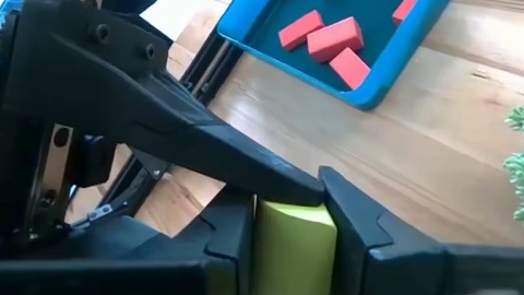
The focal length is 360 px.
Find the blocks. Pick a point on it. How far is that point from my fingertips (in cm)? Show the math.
Where the fingertips would meet: at (280, 183), depth ≈ 10.9 cm
Blocks: at (326, 36), depth ≈ 43.4 cm
Ahead = object depth - fingertip depth = 43.4 - 10.9 = 32.5 cm
Right of the fingertips ≈ 8.9 cm
Down from the fingertips ≈ -12.5 cm
Straight-line distance = √(ahead² + right² + down²) = √(32.5² + 8.9² + (-12.5)²) = 35.9 cm
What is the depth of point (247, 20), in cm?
54.1
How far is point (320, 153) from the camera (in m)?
0.419
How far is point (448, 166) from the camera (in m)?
0.335
